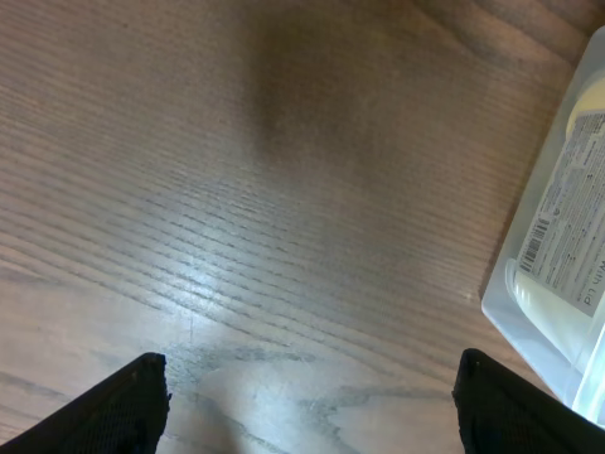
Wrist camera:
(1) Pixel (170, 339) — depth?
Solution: ~231 mm
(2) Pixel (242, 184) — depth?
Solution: ~214 mm
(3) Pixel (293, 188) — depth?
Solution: ~216 mm
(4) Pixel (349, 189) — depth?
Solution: ~218 mm
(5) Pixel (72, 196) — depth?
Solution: ~209 mm
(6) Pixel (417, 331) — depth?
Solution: ~240 mm
